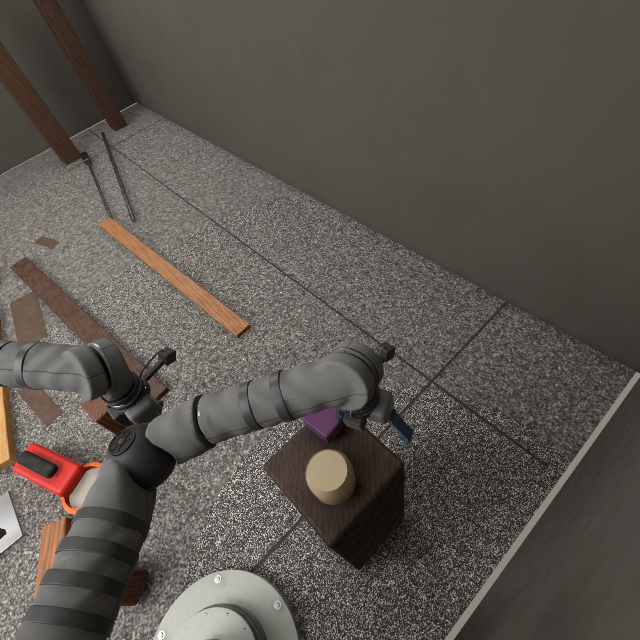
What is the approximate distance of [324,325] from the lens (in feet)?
6.895

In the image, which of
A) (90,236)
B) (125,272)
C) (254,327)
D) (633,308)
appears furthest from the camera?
(90,236)

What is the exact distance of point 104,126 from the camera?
4093mm

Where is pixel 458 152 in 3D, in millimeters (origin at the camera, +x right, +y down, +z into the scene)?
(575, -696, 1629)

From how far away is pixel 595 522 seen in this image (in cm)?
75.4

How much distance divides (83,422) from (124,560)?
71.93 inches

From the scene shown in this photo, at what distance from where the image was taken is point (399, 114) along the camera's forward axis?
1.729 meters

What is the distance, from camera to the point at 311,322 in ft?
6.983

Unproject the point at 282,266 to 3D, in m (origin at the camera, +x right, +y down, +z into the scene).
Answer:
(-0.231, -0.330, 2.420)

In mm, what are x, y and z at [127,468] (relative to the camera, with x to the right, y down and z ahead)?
(-264, 204, 538)

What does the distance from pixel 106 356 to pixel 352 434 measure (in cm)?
63.3

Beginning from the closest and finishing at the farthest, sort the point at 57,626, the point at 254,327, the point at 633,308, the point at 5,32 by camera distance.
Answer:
the point at 57,626 → the point at 633,308 → the point at 254,327 → the point at 5,32

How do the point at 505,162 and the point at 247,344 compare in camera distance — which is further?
the point at 247,344

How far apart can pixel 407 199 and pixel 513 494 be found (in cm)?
143.4

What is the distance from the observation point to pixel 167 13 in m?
2.629

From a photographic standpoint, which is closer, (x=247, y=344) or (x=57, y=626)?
(x=57, y=626)

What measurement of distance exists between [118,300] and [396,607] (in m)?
2.223

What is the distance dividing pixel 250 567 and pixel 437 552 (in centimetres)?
70.2

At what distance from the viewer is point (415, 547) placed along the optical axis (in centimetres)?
144.0

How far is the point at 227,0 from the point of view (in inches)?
82.38

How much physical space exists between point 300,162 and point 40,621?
2.575 metres

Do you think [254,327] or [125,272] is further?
[125,272]

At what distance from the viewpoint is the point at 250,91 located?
2.491 m
